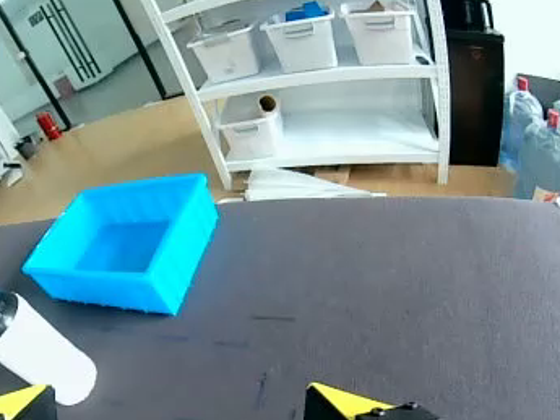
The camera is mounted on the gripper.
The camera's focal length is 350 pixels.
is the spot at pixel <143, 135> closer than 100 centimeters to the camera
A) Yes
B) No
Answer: B
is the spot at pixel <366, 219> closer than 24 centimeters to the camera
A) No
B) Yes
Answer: A
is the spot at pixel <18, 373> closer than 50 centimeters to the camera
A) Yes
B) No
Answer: A
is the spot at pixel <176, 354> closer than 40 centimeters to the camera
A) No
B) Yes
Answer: B
